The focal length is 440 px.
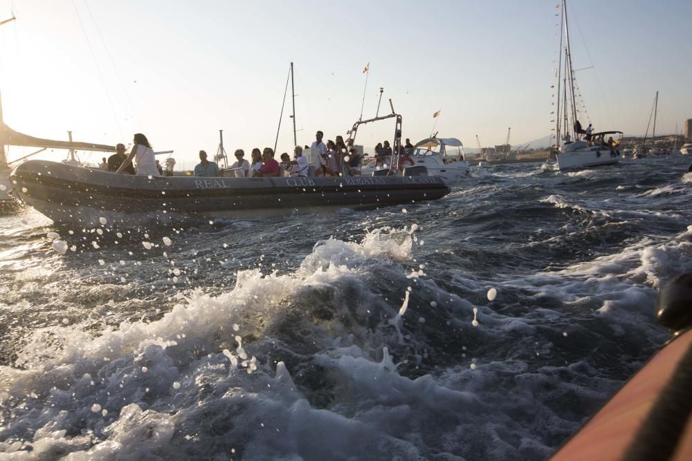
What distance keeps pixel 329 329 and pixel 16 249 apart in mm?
5995

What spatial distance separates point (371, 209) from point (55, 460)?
29.3 ft

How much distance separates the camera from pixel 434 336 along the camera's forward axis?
2842 mm

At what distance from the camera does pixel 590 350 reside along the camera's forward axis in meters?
2.61

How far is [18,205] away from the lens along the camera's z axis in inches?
474

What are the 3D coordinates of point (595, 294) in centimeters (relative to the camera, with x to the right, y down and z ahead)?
(199, 51, 347)

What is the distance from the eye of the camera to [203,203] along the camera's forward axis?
8.50 meters

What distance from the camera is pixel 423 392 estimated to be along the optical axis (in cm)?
222

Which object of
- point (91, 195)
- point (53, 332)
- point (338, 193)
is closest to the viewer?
point (53, 332)

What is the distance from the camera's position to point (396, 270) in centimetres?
387

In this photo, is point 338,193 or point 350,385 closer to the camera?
point 350,385

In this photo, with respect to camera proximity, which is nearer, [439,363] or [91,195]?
[439,363]

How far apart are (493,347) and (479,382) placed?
438 mm

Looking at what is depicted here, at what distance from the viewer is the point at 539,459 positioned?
5.84 feet

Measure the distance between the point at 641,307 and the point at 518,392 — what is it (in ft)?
5.24

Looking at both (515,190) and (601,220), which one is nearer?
(601,220)

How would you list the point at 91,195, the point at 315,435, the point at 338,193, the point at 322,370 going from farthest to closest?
the point at 338,193, the point at 91,195, the point at 322,370, the point at 315,435

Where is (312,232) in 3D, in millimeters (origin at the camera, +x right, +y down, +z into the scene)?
(-541, 33, 7023)

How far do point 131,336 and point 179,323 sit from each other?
28 centimetres

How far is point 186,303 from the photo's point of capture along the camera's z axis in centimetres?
358

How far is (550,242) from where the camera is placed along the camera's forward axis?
5.45 metres

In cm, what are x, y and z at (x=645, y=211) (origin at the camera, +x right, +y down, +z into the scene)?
(495, -32, 720)

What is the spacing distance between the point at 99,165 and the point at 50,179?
1550cm
